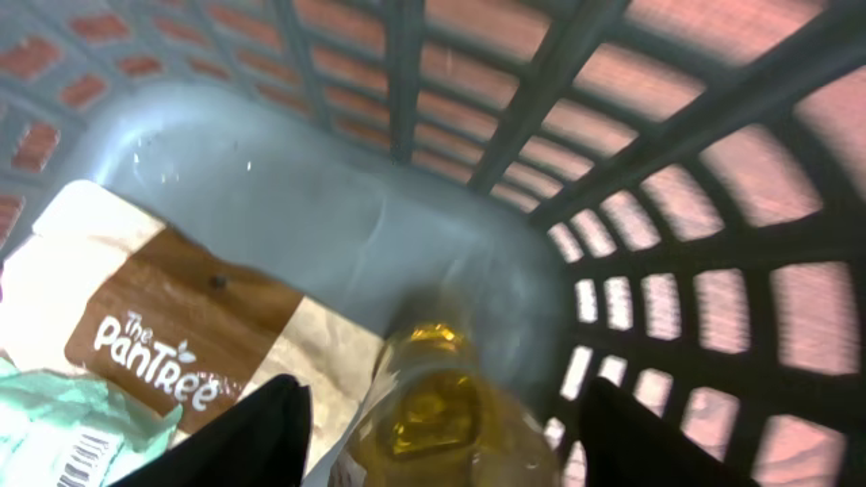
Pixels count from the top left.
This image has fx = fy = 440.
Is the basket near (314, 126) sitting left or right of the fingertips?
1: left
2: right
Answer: 1
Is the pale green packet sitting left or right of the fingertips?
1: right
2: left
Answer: 2
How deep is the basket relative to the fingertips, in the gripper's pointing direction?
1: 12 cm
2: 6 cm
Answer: 1
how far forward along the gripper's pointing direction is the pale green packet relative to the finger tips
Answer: 3 cm
